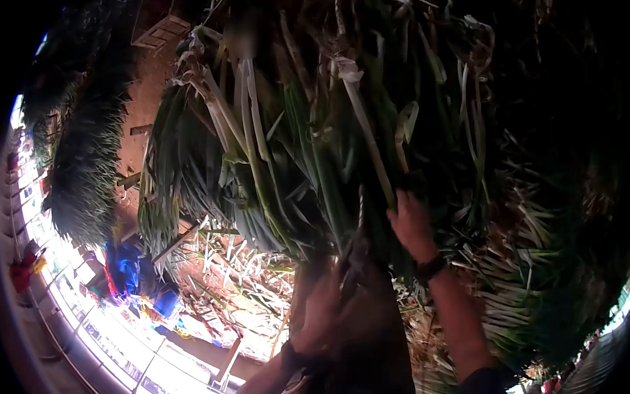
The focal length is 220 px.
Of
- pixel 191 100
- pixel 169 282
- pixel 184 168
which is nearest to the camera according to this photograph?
pixel 191 100

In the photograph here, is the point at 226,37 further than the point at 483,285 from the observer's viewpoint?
No

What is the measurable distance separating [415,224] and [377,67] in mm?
394

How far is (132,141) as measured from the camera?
1.177 m

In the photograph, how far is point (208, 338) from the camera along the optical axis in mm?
1451

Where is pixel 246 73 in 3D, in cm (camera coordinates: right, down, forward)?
(-18.0, -31.7, 46.5)

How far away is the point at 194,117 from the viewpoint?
548 millimetres

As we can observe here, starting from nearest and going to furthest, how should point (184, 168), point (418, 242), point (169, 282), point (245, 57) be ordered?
point (418, 242) < point (245, 57) < point (184, 168) < point (169, 282)

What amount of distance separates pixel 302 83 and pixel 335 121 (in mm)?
135

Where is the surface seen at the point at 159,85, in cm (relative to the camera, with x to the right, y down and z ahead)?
(-104.0, -74.0, 99.6)

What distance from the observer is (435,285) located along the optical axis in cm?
33.4

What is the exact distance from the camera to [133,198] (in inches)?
53.46

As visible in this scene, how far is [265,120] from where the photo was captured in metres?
0.526

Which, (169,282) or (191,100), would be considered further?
(169,282)

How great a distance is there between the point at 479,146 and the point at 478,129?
2.32 inches

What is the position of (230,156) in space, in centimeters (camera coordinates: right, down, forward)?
(-23.8, -11.4, 56.5)

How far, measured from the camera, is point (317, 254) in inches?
29.58

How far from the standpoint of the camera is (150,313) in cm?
145.2

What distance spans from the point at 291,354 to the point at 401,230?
1.080 feet

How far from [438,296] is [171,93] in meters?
0.871

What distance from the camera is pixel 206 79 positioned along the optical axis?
470 millimetres

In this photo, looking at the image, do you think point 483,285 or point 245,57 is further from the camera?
point 483,285

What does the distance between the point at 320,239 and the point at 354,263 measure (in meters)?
0.350
